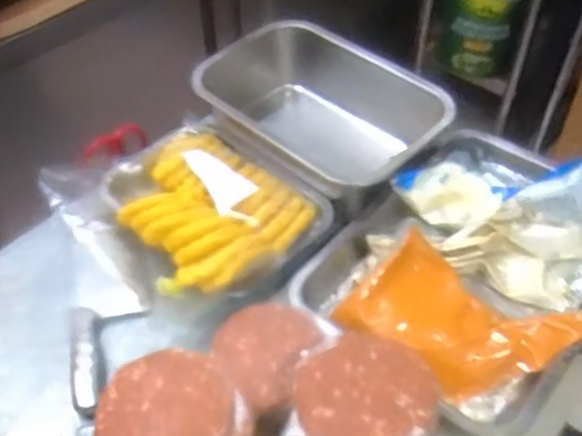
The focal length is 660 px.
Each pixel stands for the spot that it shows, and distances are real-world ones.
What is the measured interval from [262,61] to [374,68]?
6.13 inches

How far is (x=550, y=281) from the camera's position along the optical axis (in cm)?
68.5

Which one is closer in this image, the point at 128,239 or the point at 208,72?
the point at 128,239

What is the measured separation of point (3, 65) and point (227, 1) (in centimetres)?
49.4

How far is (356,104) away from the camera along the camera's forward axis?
3.082 feet

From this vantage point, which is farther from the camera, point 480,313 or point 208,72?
point 208,72

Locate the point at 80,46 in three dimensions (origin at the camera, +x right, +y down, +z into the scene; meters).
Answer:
(-0.364, -0.297, 1.140)

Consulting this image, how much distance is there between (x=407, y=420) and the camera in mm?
495

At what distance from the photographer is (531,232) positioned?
70.7 cm

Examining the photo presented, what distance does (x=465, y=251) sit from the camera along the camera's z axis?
2.246ft

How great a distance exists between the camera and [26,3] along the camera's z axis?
44.55 inches

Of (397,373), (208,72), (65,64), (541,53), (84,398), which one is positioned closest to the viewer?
(397,373)

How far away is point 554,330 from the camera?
1.982 feet

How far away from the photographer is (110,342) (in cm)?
69.0

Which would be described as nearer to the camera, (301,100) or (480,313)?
(480,313)

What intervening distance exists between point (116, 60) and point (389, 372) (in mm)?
876

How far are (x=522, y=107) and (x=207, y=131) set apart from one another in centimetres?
113.2

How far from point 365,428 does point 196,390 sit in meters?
0.132

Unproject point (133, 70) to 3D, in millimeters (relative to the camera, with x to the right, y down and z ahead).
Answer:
(-290, -273, 1214)

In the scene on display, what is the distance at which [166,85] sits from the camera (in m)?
1.256

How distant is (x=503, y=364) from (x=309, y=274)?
0.697 feet

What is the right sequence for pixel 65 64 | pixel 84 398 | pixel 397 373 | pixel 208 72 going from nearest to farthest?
pixel 397 373
pixel 84 398
pixel 208 72
pixel 65 64

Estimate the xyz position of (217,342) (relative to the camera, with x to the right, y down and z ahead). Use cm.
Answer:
(-6.9, 11.7, 62.1)
